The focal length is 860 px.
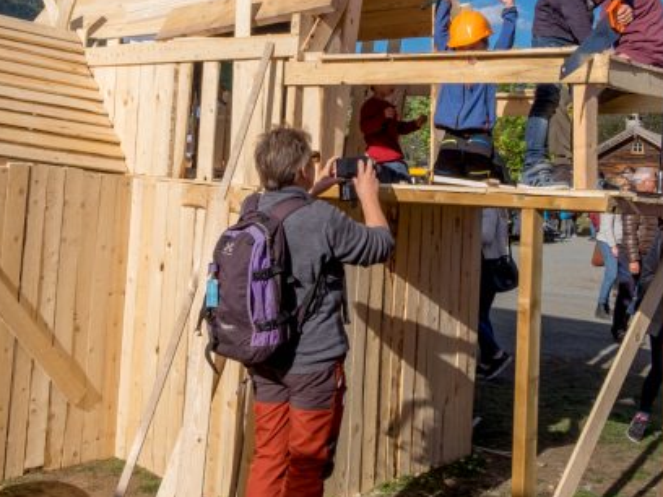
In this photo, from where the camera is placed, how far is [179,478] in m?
4.78

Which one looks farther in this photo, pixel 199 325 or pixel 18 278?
pixel 18 278

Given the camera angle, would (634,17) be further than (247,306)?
Yes

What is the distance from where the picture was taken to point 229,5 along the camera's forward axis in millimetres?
6746

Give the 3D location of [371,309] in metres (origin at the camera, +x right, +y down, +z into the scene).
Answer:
(0.27, 0.41, 6.00)

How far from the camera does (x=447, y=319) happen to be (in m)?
6.88

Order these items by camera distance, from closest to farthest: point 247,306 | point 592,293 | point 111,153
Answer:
1. point 247,306
2. point 111,153
3. point 592,293

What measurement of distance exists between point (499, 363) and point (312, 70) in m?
4.28

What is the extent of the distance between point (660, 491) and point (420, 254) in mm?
2436

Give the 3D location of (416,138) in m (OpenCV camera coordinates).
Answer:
(5.54, -7.19, 56.39)

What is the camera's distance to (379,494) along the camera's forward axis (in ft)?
20.3

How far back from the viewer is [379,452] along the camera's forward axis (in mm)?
6304

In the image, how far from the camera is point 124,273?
21.5ft

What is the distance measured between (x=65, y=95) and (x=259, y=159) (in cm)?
336

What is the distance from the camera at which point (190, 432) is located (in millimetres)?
4758

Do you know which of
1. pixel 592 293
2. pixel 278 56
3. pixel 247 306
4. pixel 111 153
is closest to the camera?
pixel 247 306

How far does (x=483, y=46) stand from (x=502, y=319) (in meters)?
7.60

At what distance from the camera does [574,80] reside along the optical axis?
4.32 meters

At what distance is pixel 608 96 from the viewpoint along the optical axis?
18.4 feet

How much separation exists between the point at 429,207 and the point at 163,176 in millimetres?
2019

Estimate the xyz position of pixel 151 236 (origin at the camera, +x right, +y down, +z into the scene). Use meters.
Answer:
(-1.33, -0.09, 6.30)

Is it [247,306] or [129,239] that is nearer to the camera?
[247,306]

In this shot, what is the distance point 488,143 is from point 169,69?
257cm
